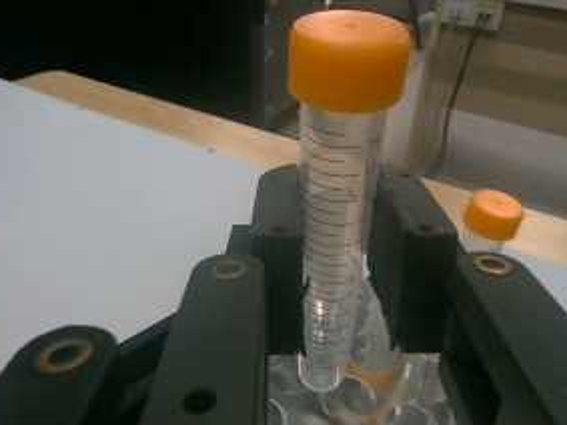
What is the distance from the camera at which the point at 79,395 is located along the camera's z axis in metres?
0.052

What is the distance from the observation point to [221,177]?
0.413 metres

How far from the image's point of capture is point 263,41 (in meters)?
1.591

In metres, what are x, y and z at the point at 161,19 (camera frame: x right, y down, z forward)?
(-0.393, -0.625, 1.413)

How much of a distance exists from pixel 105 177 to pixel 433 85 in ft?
4.220

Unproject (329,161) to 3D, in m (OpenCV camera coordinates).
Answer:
(0.008, -0.009, 0.074)

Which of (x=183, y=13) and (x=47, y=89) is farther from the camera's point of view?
(x=183, y=13)

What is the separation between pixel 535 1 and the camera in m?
1.145

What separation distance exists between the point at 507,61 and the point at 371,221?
1417mm

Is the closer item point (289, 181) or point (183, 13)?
point (289, 181)

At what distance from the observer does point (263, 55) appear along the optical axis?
1.625 metres

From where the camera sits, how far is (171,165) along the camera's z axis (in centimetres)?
42.9

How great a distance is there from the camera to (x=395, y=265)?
0.266ft

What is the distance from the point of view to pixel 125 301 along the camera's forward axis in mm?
291

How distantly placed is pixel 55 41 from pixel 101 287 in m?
1.178

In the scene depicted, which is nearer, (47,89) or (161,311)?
(161,311)

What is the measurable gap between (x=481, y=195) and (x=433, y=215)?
0.337 ft

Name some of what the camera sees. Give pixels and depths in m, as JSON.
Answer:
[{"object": "orange cap", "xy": [349, 67], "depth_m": 0.061}]
